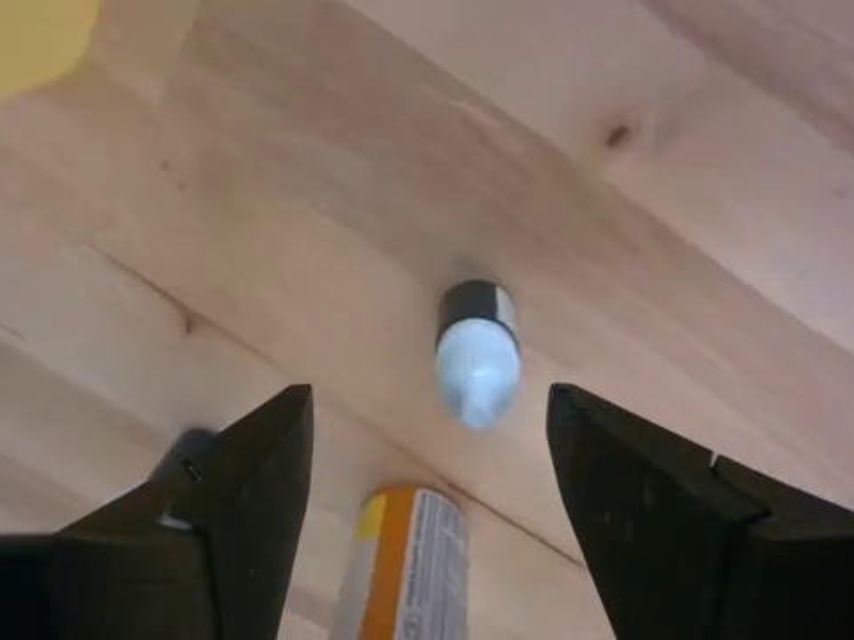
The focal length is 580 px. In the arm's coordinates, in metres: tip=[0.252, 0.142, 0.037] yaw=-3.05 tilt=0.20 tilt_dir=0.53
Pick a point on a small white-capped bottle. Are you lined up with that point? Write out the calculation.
Small white-capped bottle: pixel (475, 352)
Spot straight below the gripper: (447, 402)
Error right in the image ≈ 0.005 m
Error up in the image ≈ 0.008 m
Image right, in the arm's axes = (cos(yaw), sin(yaw)) = (cos(-3.05), sin(-3.05)) = (-0.996, -0.091)
Image up, in the arm's axes = (-sin(yaw), cos(yaw)) = (0.091, -0.996)
Move = error right × image right + error up × image up = 0.005 × (-0.996, -0.091) + 0.008 × (0.091, -0.996) = (-0.004, -0.008) m
Goal = tip + move = (0.252, 0.142) + (-0.004, -0.008) = (0.248, 0.134) m
Length of the move = √((-0.004)² + (-0.008)²) = 0.009 m
Lined up (within 0.02 m)? 0.009 < 0.02, so yes
